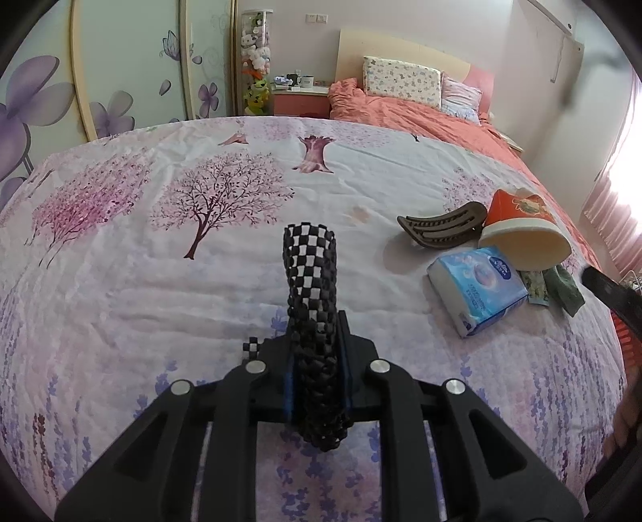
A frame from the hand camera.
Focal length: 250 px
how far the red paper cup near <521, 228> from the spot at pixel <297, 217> roughly 17.4 centimeters
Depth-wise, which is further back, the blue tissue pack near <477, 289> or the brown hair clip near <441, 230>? the brown hair clip
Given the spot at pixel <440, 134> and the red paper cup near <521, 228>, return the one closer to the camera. the red paper cup near <521, 228>
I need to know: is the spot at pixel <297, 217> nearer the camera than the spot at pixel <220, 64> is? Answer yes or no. yes
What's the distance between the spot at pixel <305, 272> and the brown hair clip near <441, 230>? roughly 13.3 centimeters
